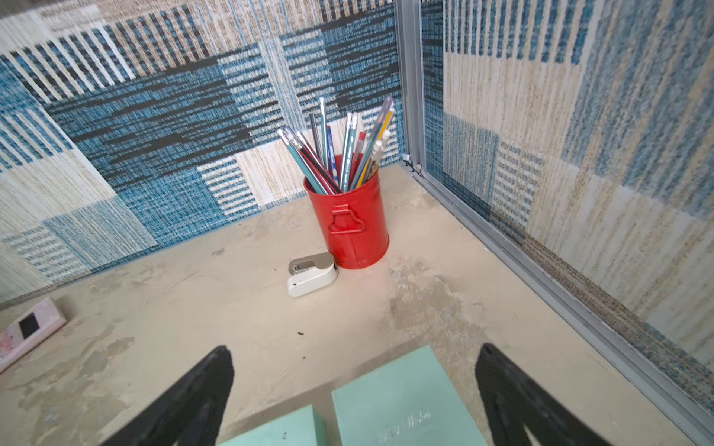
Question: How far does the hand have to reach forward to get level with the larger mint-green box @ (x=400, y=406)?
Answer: 0.050 m

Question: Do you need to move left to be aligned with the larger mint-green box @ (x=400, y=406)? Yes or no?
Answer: No

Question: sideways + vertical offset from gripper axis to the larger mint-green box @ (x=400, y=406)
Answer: Right by 0.036 m; down by 0.116 m

